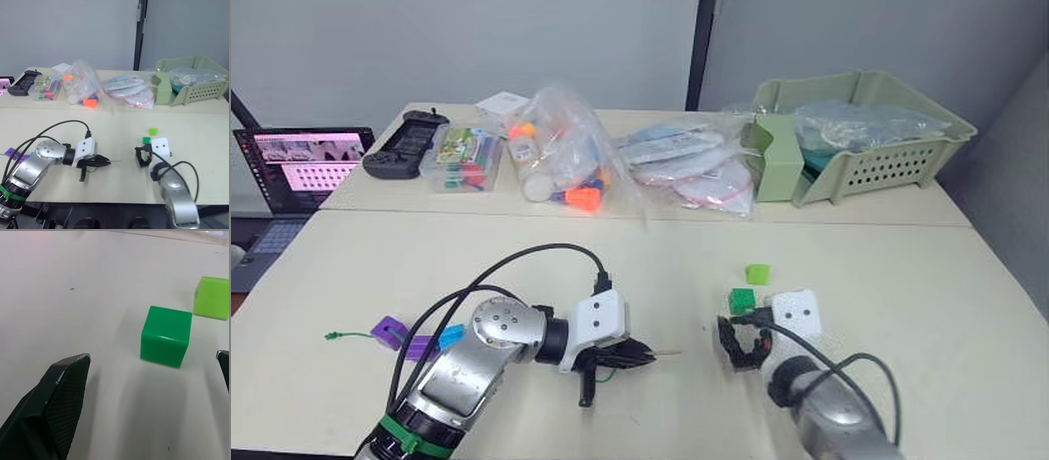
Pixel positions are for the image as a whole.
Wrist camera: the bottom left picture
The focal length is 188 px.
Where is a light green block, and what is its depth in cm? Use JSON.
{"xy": [216, 296], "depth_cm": 15.3}
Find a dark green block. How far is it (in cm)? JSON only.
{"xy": [166, 336], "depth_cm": 11.3}
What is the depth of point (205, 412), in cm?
11.1
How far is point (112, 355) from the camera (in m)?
0.138
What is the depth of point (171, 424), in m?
0.107
